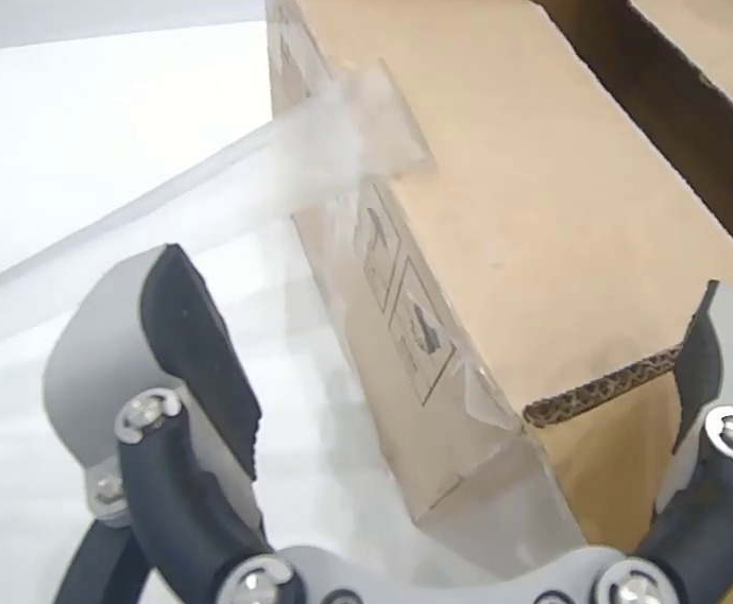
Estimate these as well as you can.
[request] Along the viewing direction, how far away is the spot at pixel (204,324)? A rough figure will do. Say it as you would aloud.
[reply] eleven centimetres
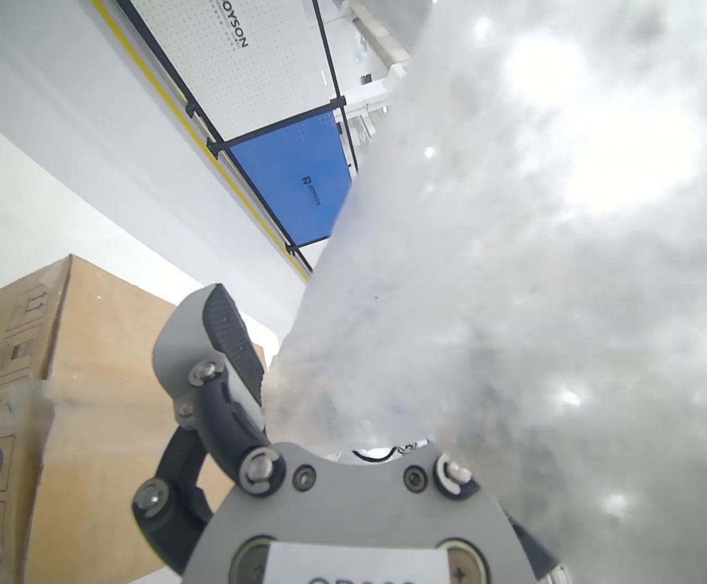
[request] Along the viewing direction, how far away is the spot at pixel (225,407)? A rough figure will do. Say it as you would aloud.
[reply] seven centimetres
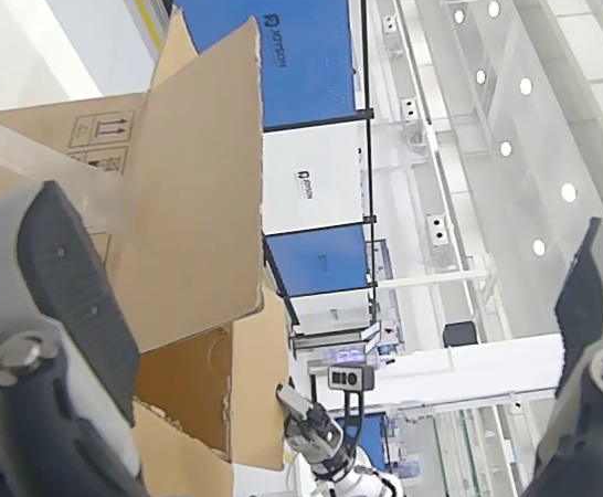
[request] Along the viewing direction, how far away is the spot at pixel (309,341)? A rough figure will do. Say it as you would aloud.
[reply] seven hundred one centimetres
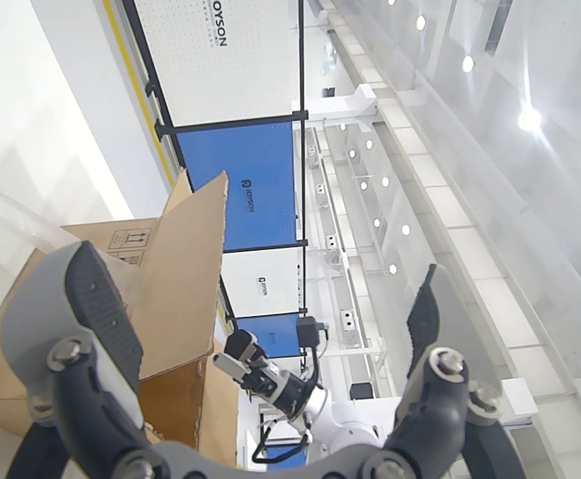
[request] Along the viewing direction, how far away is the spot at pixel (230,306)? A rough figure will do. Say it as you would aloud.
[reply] four hundred fifty-six centimetres
